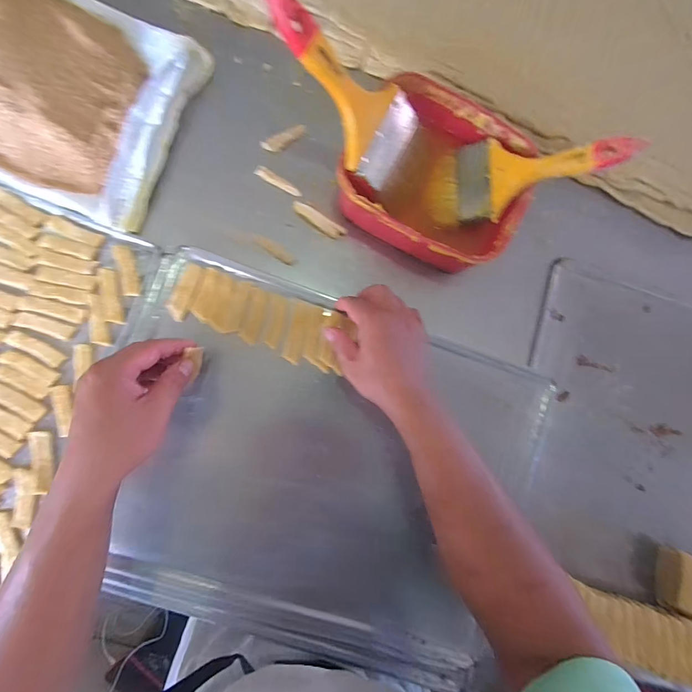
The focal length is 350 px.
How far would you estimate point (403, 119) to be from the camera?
0.371 meters

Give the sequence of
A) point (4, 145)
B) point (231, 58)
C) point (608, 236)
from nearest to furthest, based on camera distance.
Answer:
point (4, 145) < point (231, 58) < point (608, 236)

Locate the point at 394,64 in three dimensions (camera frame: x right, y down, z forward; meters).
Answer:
(0.061, -0.352, 0.439)

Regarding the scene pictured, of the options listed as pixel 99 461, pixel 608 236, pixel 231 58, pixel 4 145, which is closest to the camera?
pixel 99 461

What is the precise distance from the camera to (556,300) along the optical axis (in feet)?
1.464

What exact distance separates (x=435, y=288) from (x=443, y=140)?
0.172 meters

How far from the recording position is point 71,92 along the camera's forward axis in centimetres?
36.4

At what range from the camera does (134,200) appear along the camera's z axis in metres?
0.390

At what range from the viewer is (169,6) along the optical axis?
0.425 m

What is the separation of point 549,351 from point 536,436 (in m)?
0.113

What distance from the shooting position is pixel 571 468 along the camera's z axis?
43.7cm

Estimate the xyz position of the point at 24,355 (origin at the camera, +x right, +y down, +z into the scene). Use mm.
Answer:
(-340, 10, 372)

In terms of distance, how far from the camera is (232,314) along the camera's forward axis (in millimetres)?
379

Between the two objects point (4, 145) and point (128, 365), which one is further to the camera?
point (4, 145)

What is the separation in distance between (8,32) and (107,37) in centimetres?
8.7

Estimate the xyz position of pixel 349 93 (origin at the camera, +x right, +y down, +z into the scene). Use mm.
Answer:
(3, -236, 329)

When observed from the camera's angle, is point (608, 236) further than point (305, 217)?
Yes

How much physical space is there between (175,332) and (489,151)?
0.400 m

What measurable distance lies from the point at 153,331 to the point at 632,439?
598 millimetres

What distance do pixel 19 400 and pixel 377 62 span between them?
1.852ft

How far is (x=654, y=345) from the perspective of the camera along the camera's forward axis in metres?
0.460

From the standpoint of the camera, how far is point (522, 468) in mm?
400

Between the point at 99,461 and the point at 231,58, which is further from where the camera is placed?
the point at 231,58
